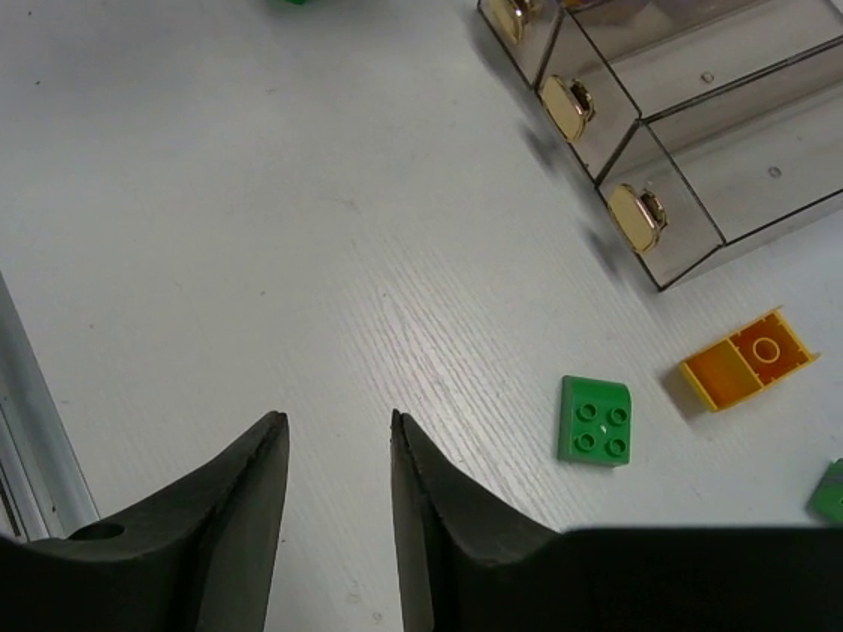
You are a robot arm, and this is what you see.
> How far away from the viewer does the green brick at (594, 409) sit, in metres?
0.306
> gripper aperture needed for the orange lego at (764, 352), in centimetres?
3.1
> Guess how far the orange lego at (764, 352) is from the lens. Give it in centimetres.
29.9
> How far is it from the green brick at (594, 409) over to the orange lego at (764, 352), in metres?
0.091
